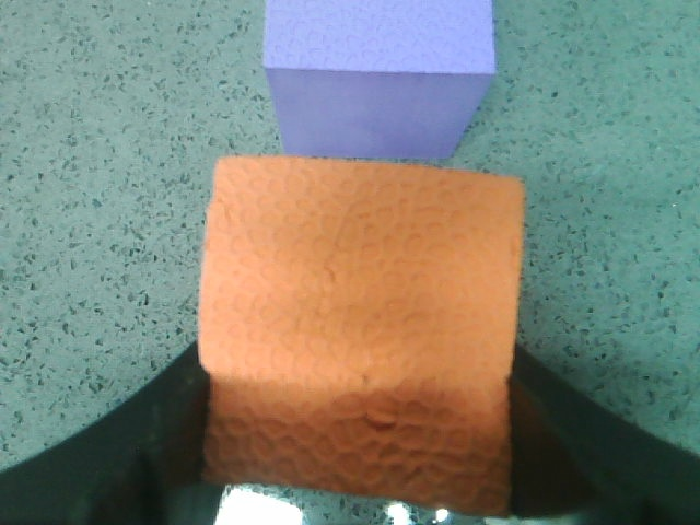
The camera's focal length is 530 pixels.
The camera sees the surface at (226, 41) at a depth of 0.208 metres.
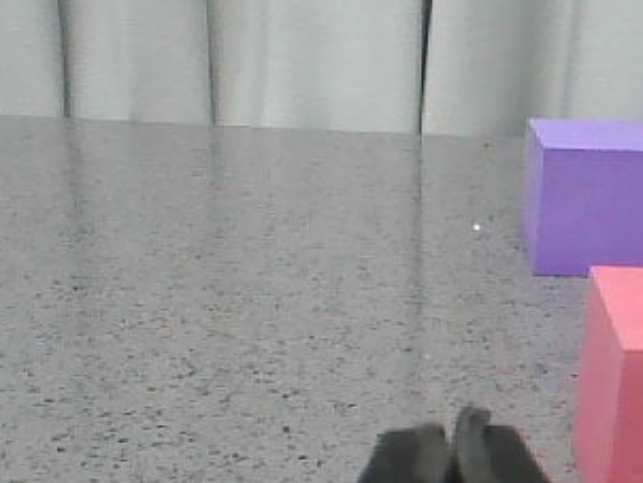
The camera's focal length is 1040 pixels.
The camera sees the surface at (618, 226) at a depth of 0.454 metres.
